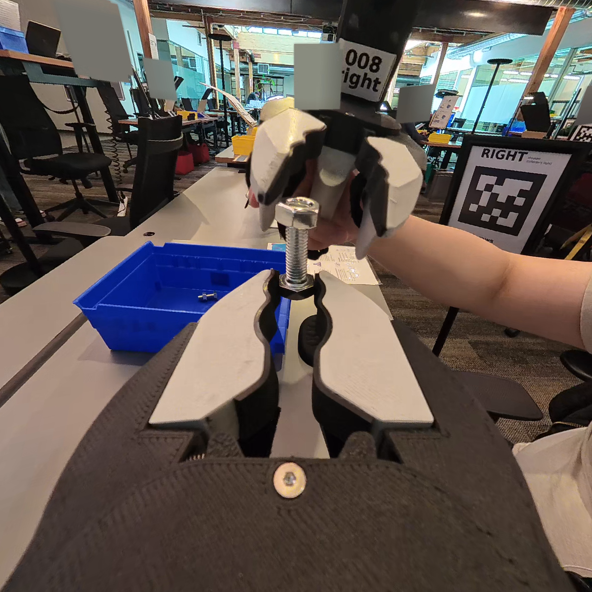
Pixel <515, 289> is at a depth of 32.0 centimetres.
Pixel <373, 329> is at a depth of 9.1 centimetres.
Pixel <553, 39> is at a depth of 452.7 centimetres.
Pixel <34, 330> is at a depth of 46.4 centimetres.
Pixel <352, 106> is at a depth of 18.6 centimetres.
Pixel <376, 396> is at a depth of 6.9 centimetres.
